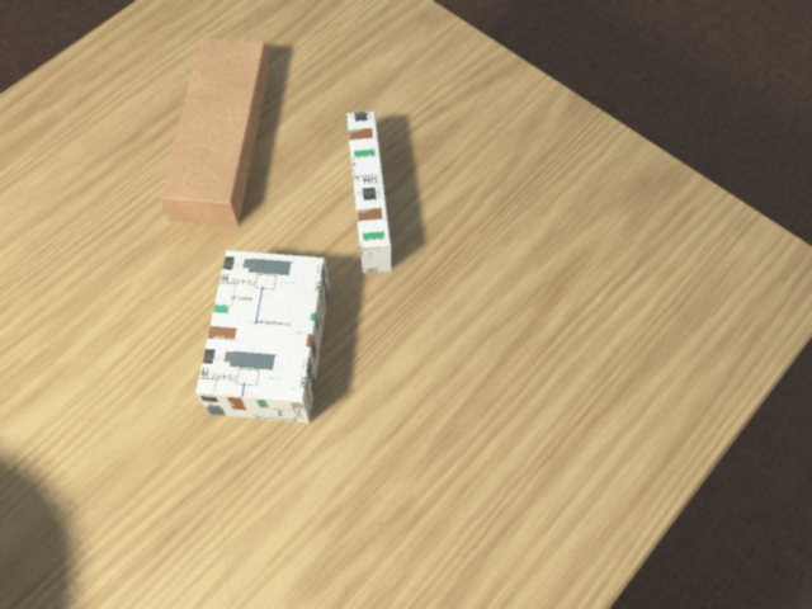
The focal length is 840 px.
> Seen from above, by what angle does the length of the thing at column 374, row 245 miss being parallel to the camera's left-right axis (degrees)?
84 degrees.
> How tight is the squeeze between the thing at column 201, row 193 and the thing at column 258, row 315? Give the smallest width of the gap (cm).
4 centimeters.
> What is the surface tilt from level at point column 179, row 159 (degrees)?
0 degrees.
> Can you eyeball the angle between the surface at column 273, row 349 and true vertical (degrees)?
90 degrees.
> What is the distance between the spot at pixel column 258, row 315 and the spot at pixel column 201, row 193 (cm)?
10 centimeters.
